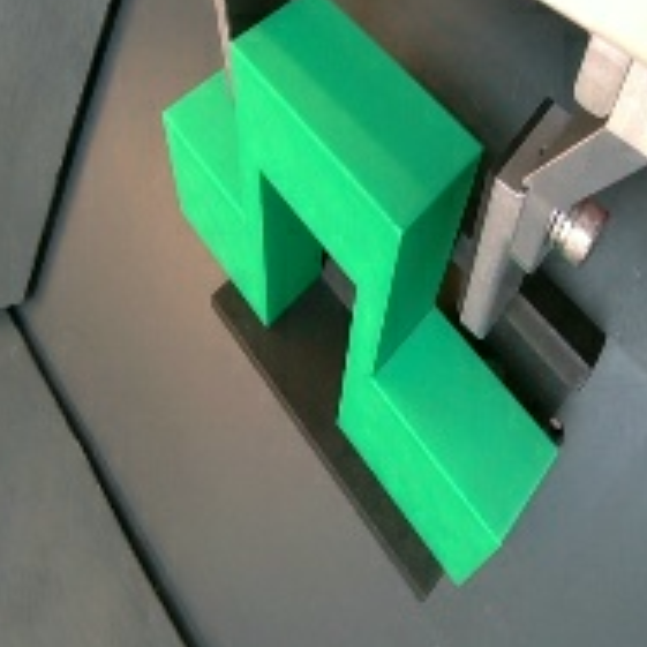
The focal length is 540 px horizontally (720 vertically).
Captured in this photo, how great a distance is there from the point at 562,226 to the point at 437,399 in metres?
0.07

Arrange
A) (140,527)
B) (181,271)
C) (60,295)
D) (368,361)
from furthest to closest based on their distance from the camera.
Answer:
(60,295), (140,527), (181,271), (368,361)

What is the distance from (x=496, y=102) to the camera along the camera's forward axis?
0.635 ft

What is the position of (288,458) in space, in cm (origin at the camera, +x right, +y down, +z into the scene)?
(-1.6, 4.8, 25.9)

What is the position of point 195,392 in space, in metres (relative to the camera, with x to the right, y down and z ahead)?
(-0.068, 0.027, 0.289)

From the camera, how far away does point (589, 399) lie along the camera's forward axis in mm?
187

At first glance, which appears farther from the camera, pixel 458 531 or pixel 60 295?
pixel 60 295

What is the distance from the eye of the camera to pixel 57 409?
346 millimetres

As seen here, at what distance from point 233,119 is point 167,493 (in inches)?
6.88

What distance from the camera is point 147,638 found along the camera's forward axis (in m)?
0.30

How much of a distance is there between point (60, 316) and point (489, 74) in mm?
284

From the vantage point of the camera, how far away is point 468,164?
0.413ft

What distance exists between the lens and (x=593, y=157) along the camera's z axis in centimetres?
9.0

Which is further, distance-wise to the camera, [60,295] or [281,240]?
[60,295]

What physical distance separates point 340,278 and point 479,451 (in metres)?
0.09

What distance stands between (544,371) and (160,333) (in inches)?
7.90

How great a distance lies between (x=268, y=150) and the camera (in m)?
0.15

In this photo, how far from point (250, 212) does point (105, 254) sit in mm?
175

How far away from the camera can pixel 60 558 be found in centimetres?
31.5

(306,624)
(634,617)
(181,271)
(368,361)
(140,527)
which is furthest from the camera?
(140,527)

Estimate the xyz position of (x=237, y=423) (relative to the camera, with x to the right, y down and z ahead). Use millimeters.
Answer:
(-43, 38, 275)

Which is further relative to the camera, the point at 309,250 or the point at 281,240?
the point at 309,250

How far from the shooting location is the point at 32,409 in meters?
0.35
